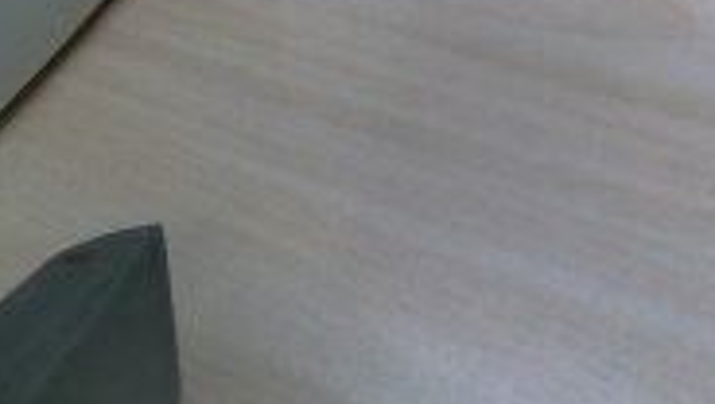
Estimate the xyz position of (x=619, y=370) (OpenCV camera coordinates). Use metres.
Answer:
(0.036, 0.023, 0.111)

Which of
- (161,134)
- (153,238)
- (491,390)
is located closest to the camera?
(153,238)

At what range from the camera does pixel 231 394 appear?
0.12 metres

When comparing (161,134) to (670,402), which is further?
(161,134)

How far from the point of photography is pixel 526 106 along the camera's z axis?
12.9 centimetres

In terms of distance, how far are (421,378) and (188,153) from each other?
1.95 inches

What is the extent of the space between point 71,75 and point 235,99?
0.03m

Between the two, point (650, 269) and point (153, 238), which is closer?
point (153, 238)

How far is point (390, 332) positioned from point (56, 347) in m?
0.05

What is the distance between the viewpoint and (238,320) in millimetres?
121

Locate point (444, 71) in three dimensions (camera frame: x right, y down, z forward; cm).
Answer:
(1.4, -2.1, 13.3)

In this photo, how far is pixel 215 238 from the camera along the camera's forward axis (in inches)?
4.98

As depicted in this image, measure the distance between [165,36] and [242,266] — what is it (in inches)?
1.69

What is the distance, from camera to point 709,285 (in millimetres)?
114

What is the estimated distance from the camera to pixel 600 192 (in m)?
0.12

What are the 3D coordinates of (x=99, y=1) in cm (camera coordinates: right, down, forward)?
(-4.3, -3.4, 14.7)

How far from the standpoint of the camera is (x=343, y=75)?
0.441ft

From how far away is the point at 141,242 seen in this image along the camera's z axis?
0.09 meters

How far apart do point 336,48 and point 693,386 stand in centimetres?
7.4

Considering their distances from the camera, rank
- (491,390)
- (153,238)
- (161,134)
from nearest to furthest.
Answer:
(153,238)
(491,390)
(161,134)

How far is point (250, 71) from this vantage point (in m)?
0.14

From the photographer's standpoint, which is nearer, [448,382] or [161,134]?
[448,382]

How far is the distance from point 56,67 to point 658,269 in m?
0.10
